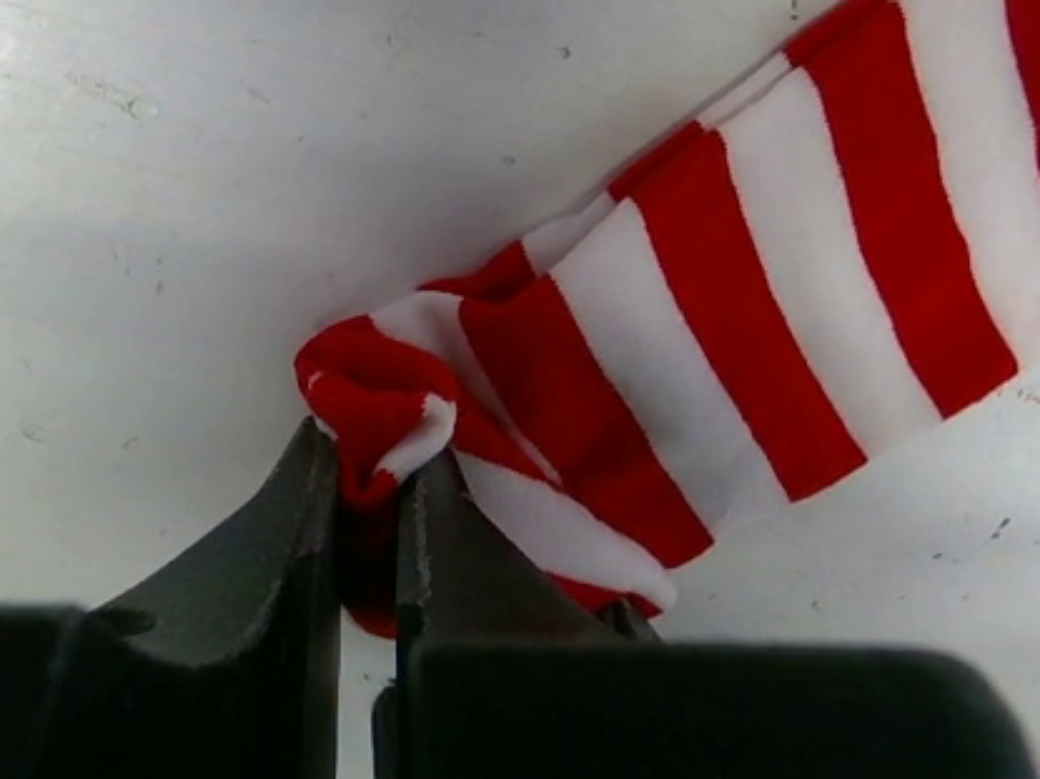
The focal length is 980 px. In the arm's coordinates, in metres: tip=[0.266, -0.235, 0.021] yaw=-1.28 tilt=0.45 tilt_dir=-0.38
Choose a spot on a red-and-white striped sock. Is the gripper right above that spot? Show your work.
Red-and-white striped sock: pixel (973, 164)
Where the gripper would land: (383, 443)
Error right in the picture ≈ 0.098 m
Error up in the picture ≈ 0.035 m
Picture right, in the arm's axes = (cos(yaw), sin(yaw)) = (cos(-1.28), sin(-1.28)) = (0.287, -0.958)
Picture up, in the arm's axes = (-sin(yaw), cos(yaw)) = (0.958, 0.287)
Move = error right * picture right + error up * picture up = 0.098 * (0.287, -0.958) + 0.035 * (0.958, 0.287) = (0.062, -0.084) m
New position = tip + move = (0.266, -0.235) + (0.062, -0.084) = (0.328, -0.319) m
Length of the move = sqrt(0.062^2 + (-0.084)^2) = 0.104 m
Lined up (within 0.02 m)? 0.104 >= 0.02, so no
